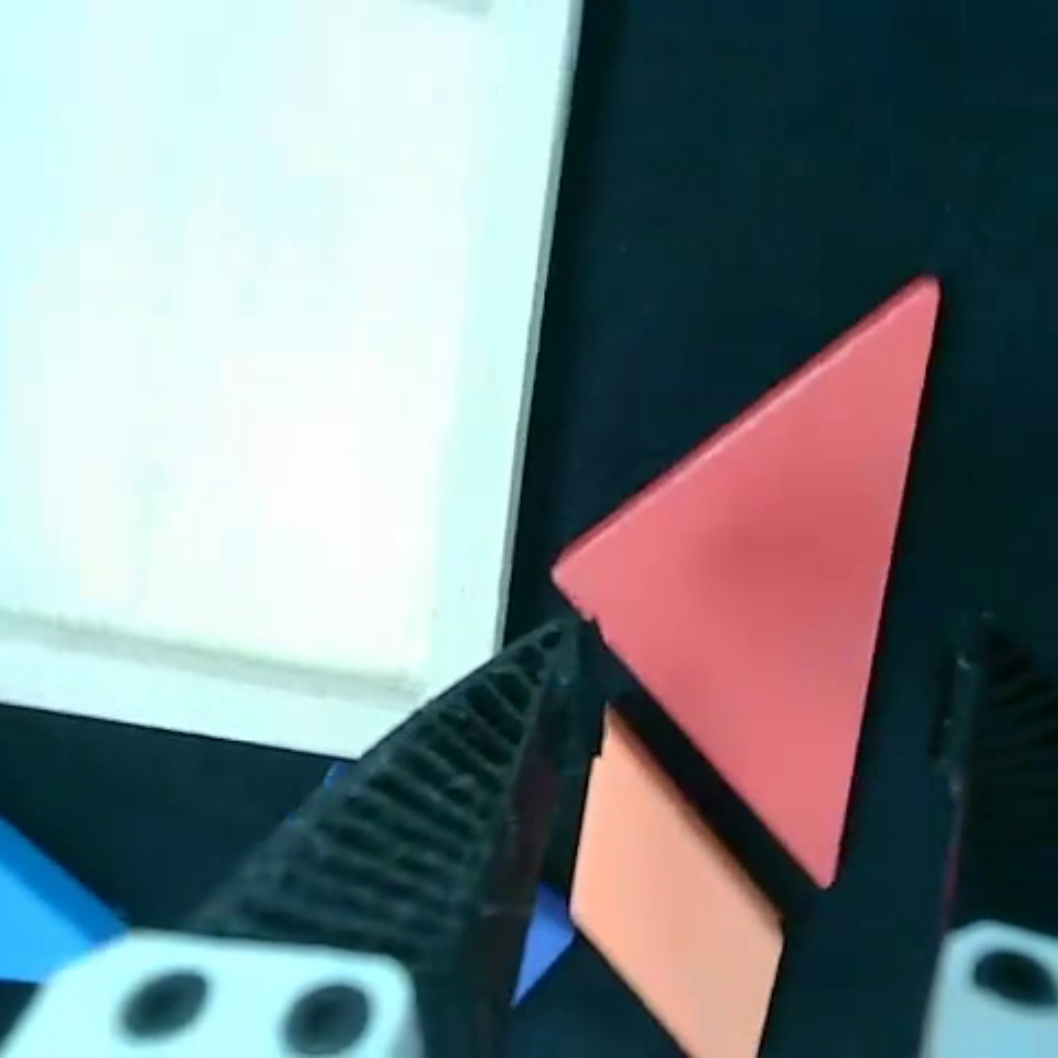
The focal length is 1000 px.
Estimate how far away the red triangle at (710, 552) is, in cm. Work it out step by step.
Physical size ≈ 4.4 cm
Endpoints: (592, 531), (885, 584)
Size in pixels = sqrt((885 - 592)^2 + (584 - 531)^2) = 298 px
Depth = focal length * physical size / size in pixels = 1000 * 4.4 / 298 = 14.8 cm
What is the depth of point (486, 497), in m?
0.148
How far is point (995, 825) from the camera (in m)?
0.091
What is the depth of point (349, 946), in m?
0.080
